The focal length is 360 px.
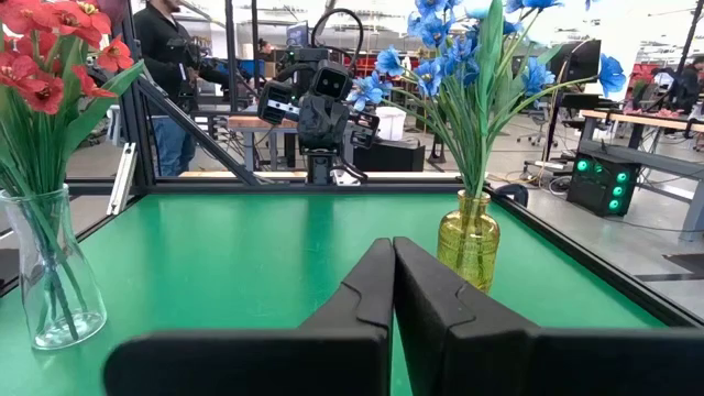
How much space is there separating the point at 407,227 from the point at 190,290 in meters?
0.349

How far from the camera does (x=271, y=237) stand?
0.555m

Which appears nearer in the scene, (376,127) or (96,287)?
(96,287)

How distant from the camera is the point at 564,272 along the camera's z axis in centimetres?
47.7

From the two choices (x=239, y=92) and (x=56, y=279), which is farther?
(x=239, y=92)

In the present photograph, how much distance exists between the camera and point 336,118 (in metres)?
0.555

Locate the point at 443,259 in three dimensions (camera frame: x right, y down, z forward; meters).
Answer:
(0.104, 0.067, 0.388)

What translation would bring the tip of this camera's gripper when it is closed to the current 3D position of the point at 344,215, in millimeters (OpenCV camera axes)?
(-17, 12, 538)

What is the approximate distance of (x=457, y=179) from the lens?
841 millimetres

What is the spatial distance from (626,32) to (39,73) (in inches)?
175.67

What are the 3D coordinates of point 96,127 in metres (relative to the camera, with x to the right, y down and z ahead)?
(-0.218, -0.061, 0.305)

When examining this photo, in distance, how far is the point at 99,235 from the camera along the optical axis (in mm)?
540

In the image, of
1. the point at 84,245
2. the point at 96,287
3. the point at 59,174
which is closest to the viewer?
the point at 59,174

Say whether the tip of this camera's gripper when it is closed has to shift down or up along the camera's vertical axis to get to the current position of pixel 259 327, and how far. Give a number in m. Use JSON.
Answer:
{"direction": "down", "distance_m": 0.112}

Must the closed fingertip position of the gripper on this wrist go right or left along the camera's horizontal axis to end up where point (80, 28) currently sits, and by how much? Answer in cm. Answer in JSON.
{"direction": "left", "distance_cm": 19.7}

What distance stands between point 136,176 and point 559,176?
392.3 centimetres

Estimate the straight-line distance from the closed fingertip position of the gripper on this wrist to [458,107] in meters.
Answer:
0.266

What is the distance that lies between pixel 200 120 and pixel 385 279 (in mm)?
2249

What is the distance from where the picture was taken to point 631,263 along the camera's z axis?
2.270m

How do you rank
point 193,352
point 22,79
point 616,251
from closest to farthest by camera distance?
point 193,352 → point 22,79 → point 616,251

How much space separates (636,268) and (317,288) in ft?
8.491

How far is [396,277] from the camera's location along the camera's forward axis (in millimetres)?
86

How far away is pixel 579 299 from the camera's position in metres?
0.418

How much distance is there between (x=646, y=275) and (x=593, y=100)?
1.927 metres

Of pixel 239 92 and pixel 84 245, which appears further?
pixel 239 92

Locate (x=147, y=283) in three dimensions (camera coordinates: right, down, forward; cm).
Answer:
(-24.1, 10.3, 42.5)

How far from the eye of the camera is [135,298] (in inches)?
15.54
